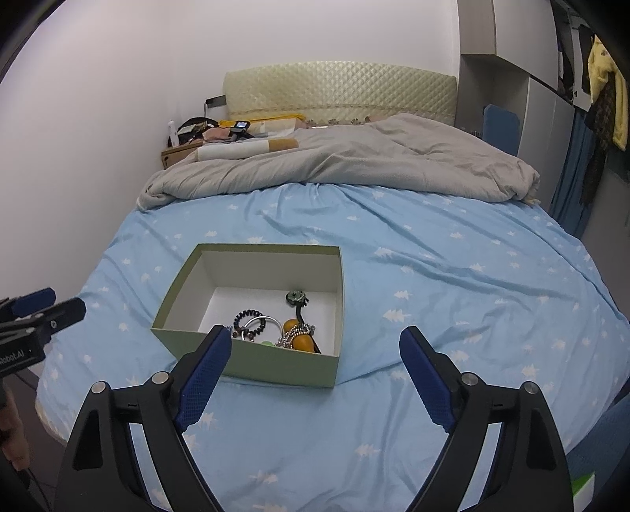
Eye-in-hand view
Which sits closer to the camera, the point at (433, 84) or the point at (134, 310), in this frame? the point at (134, 310)
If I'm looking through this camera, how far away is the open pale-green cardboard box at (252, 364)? approximately 10.9 inches
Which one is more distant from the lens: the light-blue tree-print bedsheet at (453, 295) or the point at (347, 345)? the light-blue tree-print bedsheet at (453, 295)
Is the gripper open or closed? The gripper is open.
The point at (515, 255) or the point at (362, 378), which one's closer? the point at (362, 378)
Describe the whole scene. An open box with a green rim holds a few small items, including a black beaded bracelet, a silver-coloured ring-shaped piece and some orange round objects. It sits on a light-blue patterned sheet, with a grey blanket and a cream quilted headboard behind it. Pale cabinets and hanging clothes are on the right, and dark gripper fingers with blue pads reach in from the bottom.
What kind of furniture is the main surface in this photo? A bed
